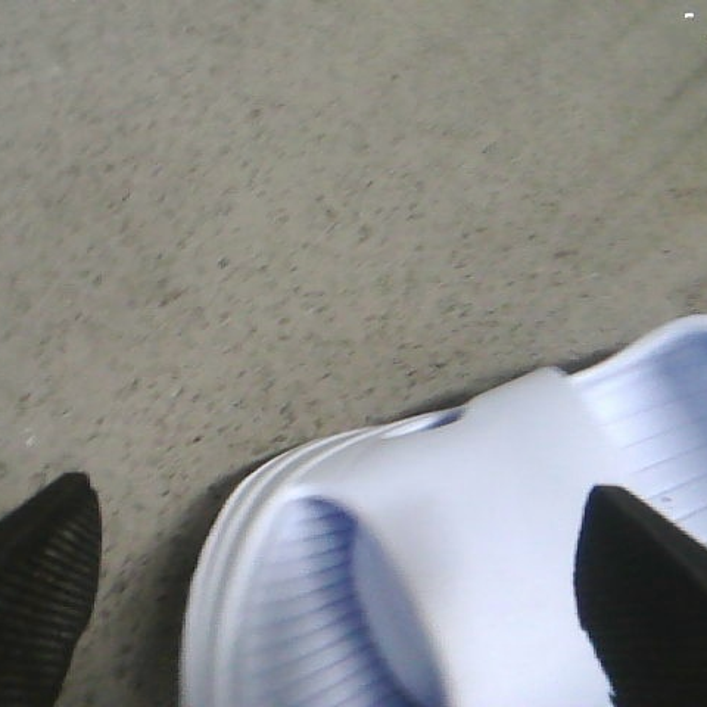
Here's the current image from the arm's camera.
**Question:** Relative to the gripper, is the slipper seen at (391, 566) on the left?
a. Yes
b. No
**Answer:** b.

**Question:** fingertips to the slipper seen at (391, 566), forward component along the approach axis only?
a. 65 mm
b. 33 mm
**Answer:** b.

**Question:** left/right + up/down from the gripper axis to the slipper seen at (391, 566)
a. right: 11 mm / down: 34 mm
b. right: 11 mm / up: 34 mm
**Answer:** a.

